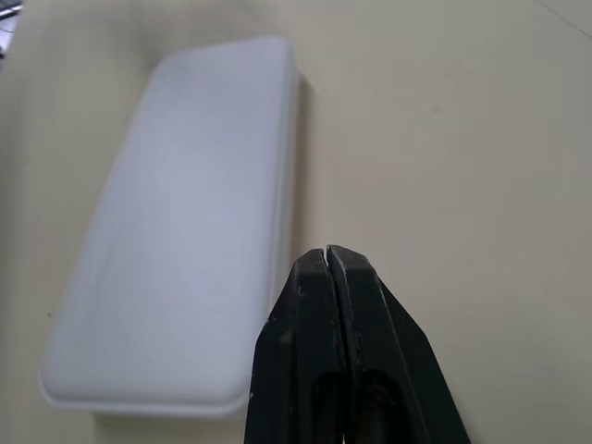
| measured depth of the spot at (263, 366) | 6.0 cm |
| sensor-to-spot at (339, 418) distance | 6.0 cm |
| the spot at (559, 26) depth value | 21.6 cm |
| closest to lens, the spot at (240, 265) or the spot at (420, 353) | the spot at (420, 353) |
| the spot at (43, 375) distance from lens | 13.3 cm |
